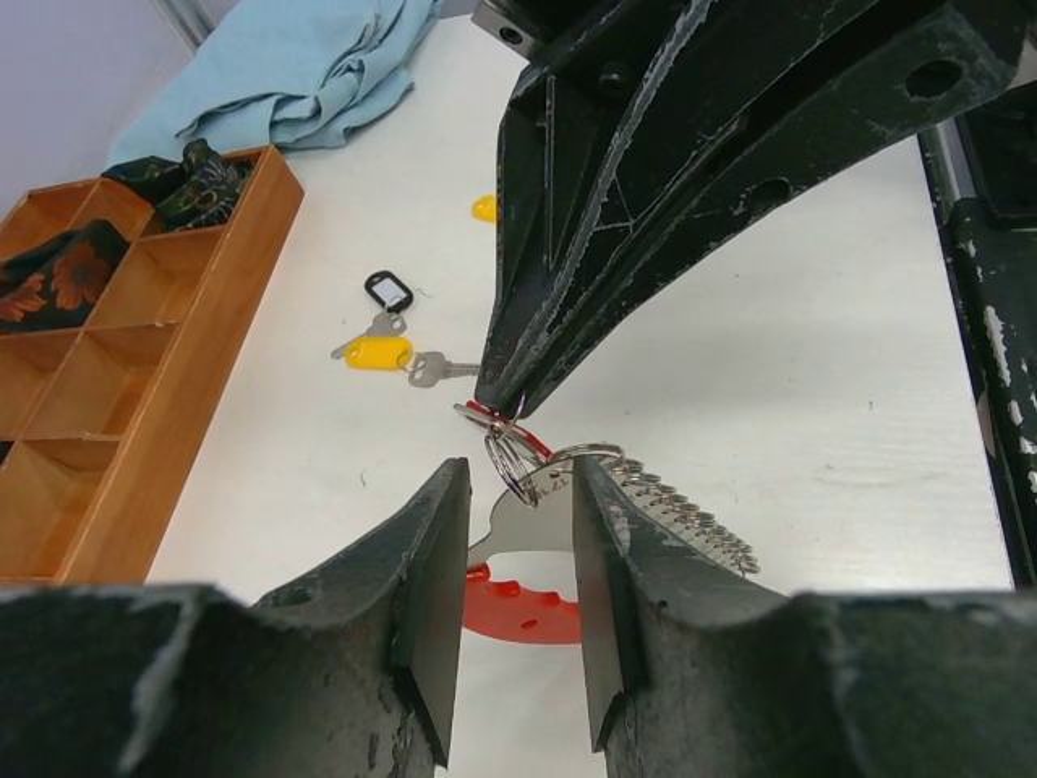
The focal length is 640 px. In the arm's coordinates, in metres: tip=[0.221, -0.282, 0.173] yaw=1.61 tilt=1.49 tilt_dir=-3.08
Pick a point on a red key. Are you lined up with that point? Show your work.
Red key: at (522, 615)
Where the gripper would land if lowered straight down: (536, 497)
Error right in the image ≈ -0.027 m
Error up in the image ≈ -0.007 m
Image right, in the arm's axes = (cos(yaw), sin(yaw)) = (cos(1.61), sin(1.61)) = (-0.039, 0.999)
Image up, in the arm's axes = (-sin(yaw), cos(yaw)) = (-0.999, -0.039)
Move = error right · image right + error up · image up = -0.027 · (-0.039, 0.999) + (-0.007) · (-0.999, -0.039) = (0.008, -0.027) m
Target = tip + move = (0.221, -0.282) + (0.008, -0.027) = (0.229, -0.309) m
Distance to move = √(0.008² + (-0.027)²) = 0.028 m
Lined up (within 0.02 m)? 0.028 ≥ 0.02, so no
